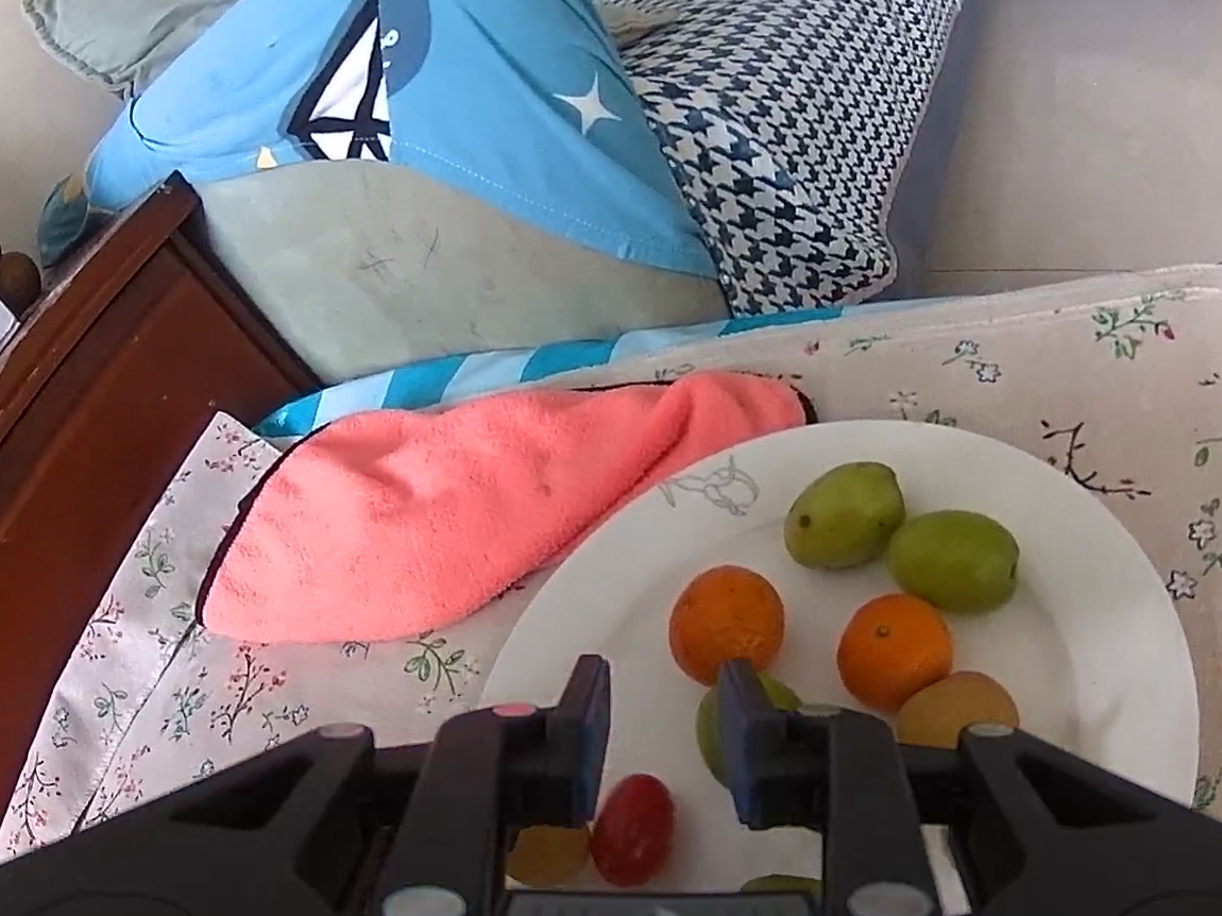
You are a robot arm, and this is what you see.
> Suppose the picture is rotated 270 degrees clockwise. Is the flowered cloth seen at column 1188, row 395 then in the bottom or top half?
top
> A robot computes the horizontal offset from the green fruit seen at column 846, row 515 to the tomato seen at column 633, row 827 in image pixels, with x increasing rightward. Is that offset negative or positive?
negative
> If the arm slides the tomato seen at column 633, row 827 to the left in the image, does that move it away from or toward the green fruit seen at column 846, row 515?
away from
